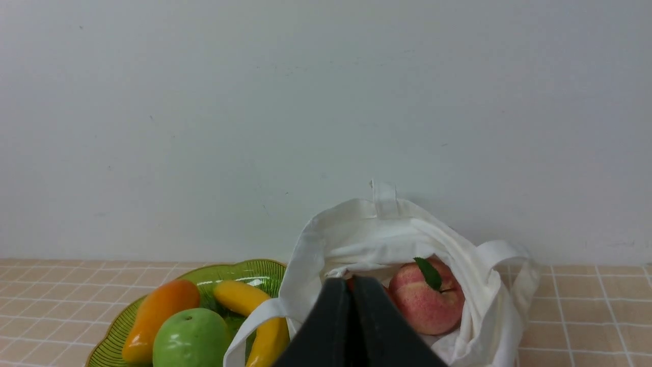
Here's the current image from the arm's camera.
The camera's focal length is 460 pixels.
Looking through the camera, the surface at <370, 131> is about 21.6 in away.
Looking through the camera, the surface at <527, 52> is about 18.5 in away.
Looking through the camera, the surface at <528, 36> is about 18.2 in away.
